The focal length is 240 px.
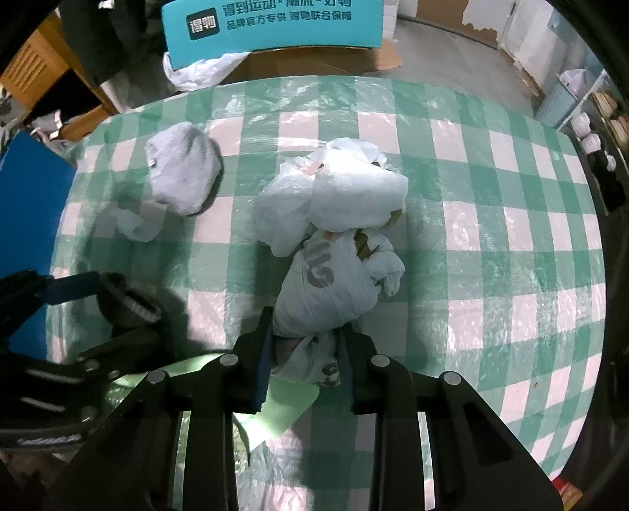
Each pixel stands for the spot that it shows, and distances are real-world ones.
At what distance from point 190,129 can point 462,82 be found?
3.385 ft

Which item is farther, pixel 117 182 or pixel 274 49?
pixel 274 49

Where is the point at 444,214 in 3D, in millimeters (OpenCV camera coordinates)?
(97, -27, 147)

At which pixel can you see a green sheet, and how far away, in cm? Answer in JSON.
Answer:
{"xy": [283, 405], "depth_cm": 12.8}

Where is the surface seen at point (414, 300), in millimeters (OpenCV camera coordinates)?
(69, 29, 140)

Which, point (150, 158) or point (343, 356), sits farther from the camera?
point (150, 158)

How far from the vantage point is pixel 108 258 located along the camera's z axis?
0.158 metres

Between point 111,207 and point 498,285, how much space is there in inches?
12.69

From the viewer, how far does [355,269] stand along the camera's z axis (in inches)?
3.64

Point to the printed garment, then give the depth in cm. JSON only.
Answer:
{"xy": [326, 283], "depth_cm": 9.1}

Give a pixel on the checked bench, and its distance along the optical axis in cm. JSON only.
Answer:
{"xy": [491, 219], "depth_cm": 14.1}

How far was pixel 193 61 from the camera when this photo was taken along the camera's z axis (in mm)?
271

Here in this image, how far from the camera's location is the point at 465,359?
0.126 meters

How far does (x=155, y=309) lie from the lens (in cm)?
12.4

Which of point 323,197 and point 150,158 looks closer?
point 323,197

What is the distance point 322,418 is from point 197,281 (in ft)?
0.402

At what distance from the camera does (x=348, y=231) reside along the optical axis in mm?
103

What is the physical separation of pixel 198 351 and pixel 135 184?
0.151 metres

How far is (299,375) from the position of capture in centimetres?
10.1

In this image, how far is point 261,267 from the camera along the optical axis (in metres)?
0.154
